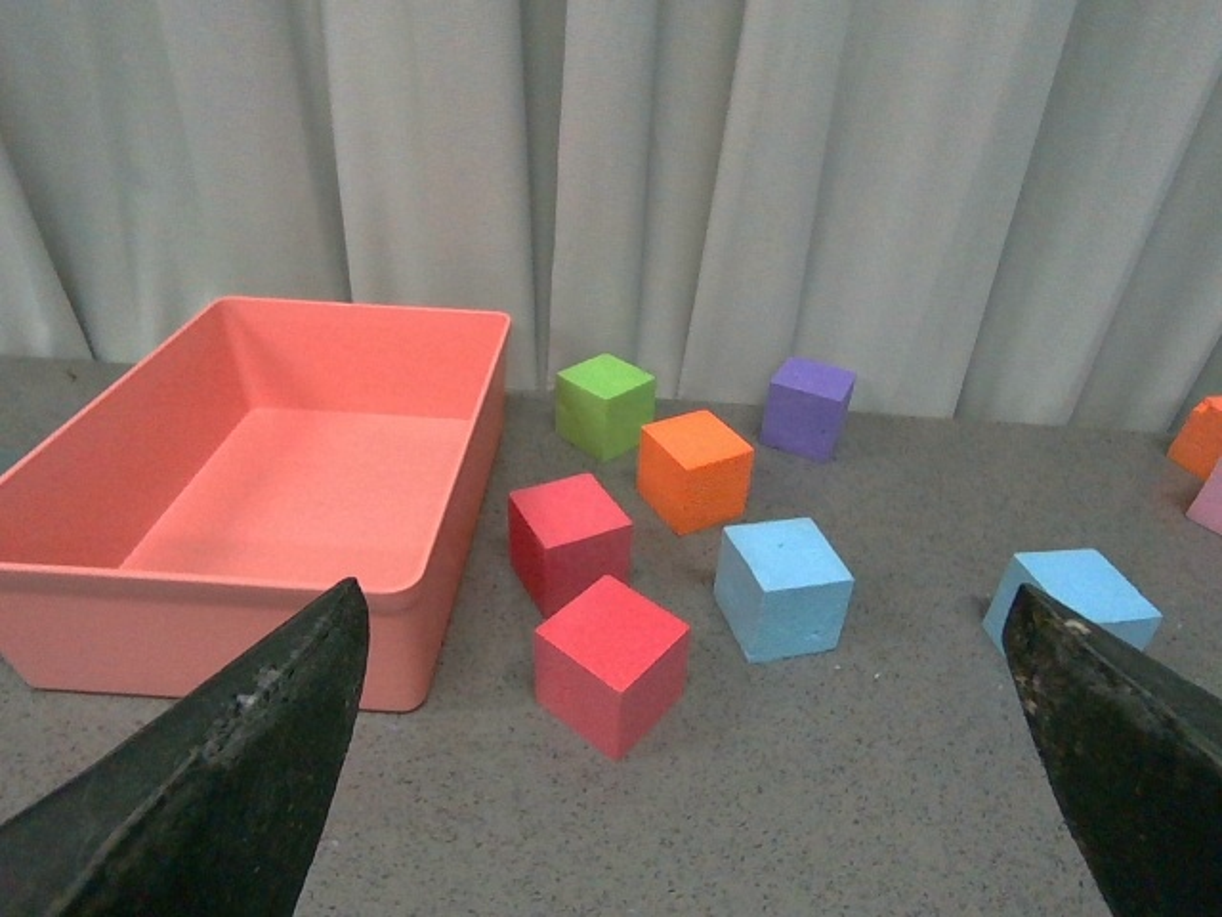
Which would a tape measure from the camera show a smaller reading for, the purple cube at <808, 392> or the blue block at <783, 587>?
The blue block
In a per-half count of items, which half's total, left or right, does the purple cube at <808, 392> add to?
Right
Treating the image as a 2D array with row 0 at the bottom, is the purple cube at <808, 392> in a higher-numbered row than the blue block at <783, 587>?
Yes
